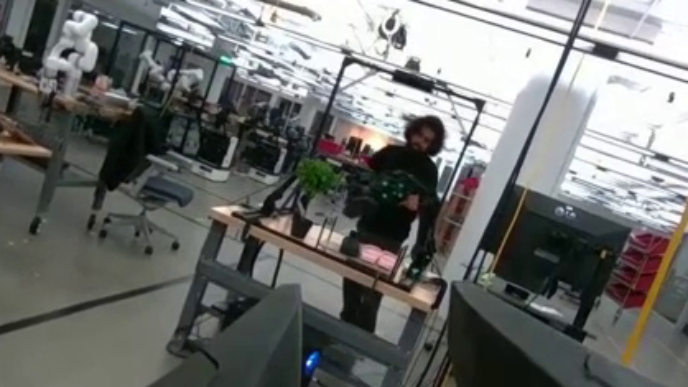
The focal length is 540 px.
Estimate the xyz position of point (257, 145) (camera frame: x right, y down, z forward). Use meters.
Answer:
(-0.925, -0.503, 5.658)

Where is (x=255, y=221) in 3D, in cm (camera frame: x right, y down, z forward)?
(-45.6, 14.6, 272.5)

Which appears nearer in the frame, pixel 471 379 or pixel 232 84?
pixel 471 379

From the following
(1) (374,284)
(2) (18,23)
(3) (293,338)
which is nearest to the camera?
(3) (293,338)

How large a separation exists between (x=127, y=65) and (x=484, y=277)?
445.4 centimetres

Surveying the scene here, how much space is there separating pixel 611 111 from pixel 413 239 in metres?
3.074

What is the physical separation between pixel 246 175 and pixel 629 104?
12.451 ft

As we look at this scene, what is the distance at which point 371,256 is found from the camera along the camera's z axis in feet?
8.913

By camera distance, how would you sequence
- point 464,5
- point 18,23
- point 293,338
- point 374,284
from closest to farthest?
point 293,338
point 374,284
point 464,5
point 18,23

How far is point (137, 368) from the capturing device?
8.255 feet

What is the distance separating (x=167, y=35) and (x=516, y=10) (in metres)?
3.703

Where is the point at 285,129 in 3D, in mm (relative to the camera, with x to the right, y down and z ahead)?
(-617, -666, 5583)

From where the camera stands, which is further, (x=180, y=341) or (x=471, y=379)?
(x=180, y=341)

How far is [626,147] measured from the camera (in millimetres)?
5020

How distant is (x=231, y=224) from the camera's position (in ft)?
8.889

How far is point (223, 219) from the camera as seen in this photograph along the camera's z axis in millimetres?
2725

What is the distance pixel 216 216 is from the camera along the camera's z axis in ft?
9.008

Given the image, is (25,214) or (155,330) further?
(25,214)

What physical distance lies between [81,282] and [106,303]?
0.286 meters

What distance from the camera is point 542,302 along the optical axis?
261.8 cm

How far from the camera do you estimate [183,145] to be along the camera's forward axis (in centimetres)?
552.9

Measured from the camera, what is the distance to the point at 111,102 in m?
4.035

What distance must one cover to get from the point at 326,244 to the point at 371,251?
0.772 feet
